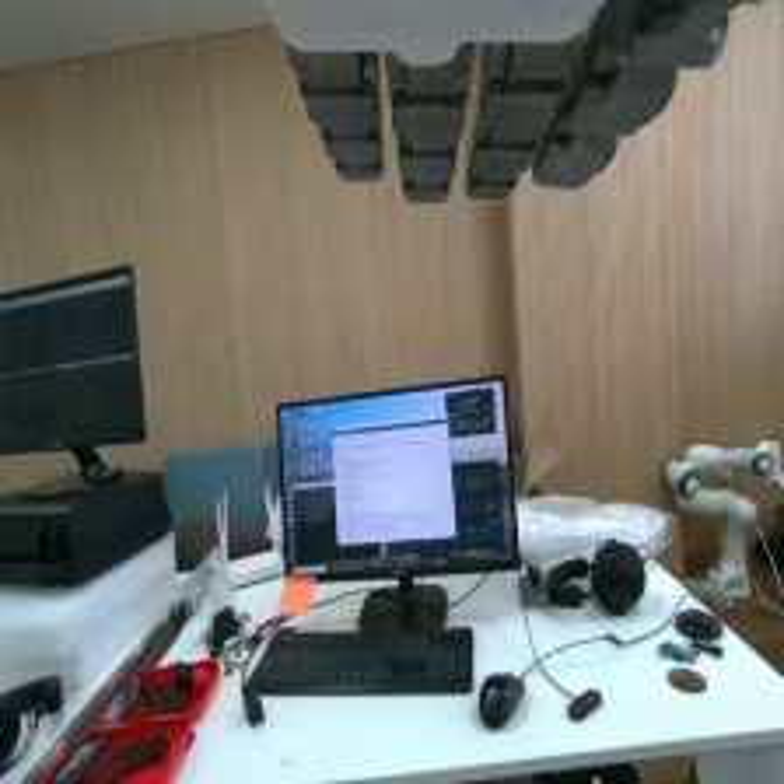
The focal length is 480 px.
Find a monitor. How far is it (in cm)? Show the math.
Pixel: (393, 488)
Edge pixels: (283, 512), (513, 490)
Apparent size = sqrt((513 - 283)^2 + (512 - 490)^2) = 231 px
Actual size: about 53.4 cm
Depth = focal length * actual size / apparent size = 480 * 53.4 / 231 = 111.0 cm
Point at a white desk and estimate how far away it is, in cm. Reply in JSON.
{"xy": [404, 743], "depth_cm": 77.3}
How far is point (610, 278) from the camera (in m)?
2.488
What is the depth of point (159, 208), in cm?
278.8
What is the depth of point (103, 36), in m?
2.494
